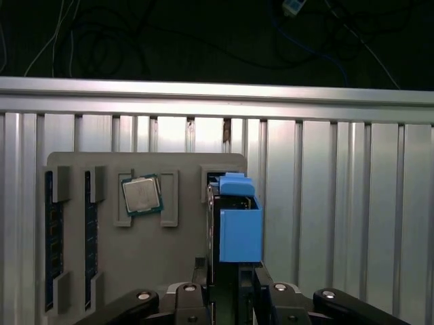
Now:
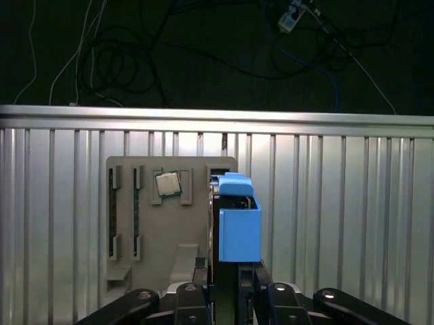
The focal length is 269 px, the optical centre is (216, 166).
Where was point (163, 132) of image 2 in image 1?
[135, 116]
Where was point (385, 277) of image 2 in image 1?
out of view
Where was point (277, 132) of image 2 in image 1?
[304, 117]
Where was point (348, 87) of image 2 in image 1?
[360, 77]
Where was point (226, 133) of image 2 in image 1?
[229, 118]
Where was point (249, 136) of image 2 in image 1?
[264, 123]
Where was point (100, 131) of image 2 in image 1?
[38, 114]
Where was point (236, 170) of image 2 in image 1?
[244, 174]
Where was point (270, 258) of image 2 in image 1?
hidden
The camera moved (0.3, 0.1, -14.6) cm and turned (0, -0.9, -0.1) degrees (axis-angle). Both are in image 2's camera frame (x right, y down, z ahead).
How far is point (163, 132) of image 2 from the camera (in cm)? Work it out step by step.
Same point in image 1: (135, 116)
Lens distortion: small
Corrected for the turn = (135, 116) rotated by (0, 0.9, 0.1) degrees = (140, 116)
Parallax in x = 140 − 163 = -23 px
Pixels from centre = 140 − 216 = -76 px
Depth = (focal length × move right − pixels from centre × move ahead) ÷ parallax = (269 × 0.3 − (-76) × (-14.6)) ÷ (-23) = (80.7 − 1109.6) ÷ (-23) = -1028.9 ÷ (-23) = 44.7 cm
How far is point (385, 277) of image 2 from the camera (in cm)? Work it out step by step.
Same point in image 1: out of view, so can't triangulate
Estimated depth ≈ 45.2 cm
